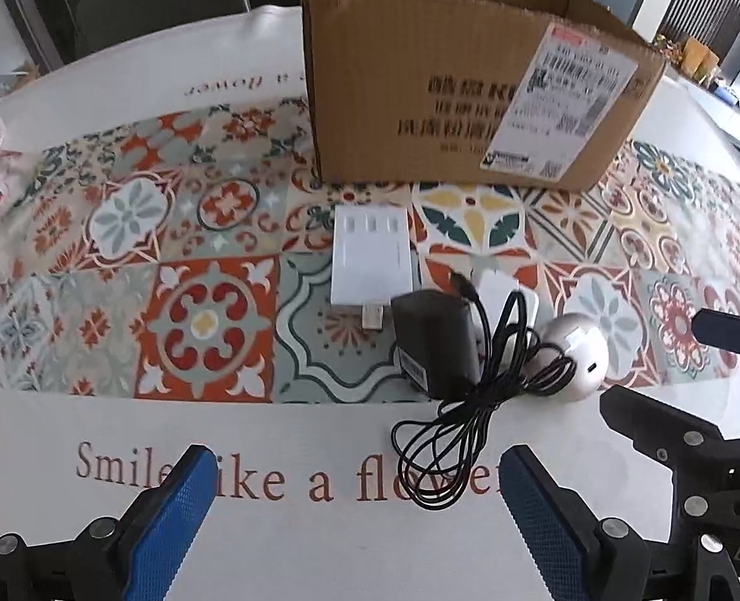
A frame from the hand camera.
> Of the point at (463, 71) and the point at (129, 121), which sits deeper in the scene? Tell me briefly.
It's the point at (129, 121).
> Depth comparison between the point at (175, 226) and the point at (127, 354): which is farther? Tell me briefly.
The farther one is the point at (175, 226).
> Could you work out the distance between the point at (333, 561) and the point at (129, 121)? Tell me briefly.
About 46.2 cm.
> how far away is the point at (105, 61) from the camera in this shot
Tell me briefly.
Approximately 43.3 cm.
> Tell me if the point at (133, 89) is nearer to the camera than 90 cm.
Yes.
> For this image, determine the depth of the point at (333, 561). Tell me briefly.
Its depth is about 17.5 cm.
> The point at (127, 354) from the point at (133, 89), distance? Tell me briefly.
Approximately 37.5 cm.
